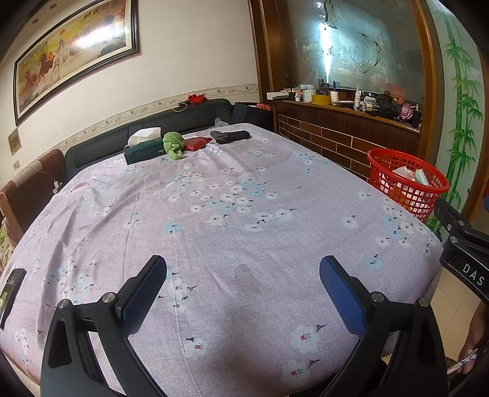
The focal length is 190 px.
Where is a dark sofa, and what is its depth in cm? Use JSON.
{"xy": [122, 137], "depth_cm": 135.8}
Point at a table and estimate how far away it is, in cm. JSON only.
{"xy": [232, 220], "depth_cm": 26.1}
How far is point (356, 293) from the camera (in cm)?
6.5
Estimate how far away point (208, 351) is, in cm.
11.3
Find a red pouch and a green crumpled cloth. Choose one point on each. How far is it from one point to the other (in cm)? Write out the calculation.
Red pouch: at (197, 143), depth ≈ 57.8 cm
Green crumpled cloth: at (173, 145), depth ≈ 54.1 cm
Gap across the image ≈ 7.0 cm
Depth gap = 57.8 - 54.1 = 3.7 cm
Straight-line distance = √(gap across the image² + depth gap²) = √(7.0² + 3.7²) = 7.9 cm
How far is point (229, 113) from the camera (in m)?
1.535
